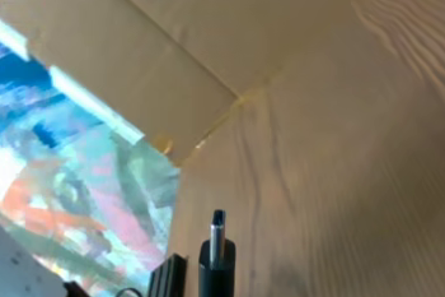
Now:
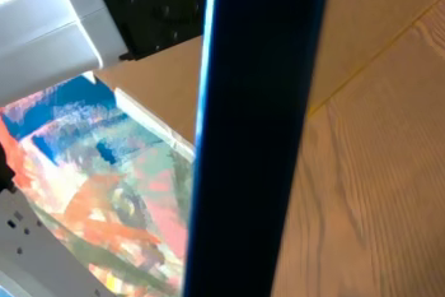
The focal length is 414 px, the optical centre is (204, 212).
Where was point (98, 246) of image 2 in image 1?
[41, 236]
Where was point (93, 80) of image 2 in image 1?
[26, 58]
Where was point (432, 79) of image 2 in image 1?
[362, 51]
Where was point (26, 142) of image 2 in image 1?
out of view
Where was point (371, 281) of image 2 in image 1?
[301, 245]
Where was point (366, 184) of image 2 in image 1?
[299, 154]
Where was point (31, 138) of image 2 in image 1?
out of view
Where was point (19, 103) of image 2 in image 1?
out of view
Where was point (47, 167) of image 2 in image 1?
out of view
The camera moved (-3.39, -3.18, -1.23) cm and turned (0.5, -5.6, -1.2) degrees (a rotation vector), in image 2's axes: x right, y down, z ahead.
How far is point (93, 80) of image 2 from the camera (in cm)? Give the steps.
In image 1: (26, 58)
Lens distortion: small
Corrected for the turn = (26, 58) rotated by (-0.5, 5.6, 1.2) degrees = (76, 64)
Parallax in x = 76 - 93 = -17 px
Pixels from centre = 76 - 204 = -128 px
Depth = (focal length * move right - pixels from centre * move ahead) / parallax = (414 * (-3.39) - (-128) * (-1.23)) / (-17) = (-1403.46 - 157.44) / (-17) = -1560.9 / (-17) = 91.8 cm
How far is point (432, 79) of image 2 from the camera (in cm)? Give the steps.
In image 1: (362, 51)
Lens distortion: small
Corrected for the turn = (362, 51) rotated by (-0.5, 5.6, 1.2) degrees = (413, 52)
Parallax in y = 52 - 79 = -27 px
Pixels from centre = 52 - 212 = -160 px
Depth = (focal length * move down - pixels from centre * move ahead) / parallax = (414 * (-3.18) - (-160) * (-1.23)) / (-27) = (-1316.52 - 196.8) / (-27) = -1513.32 / (-27) = 56.0 cm
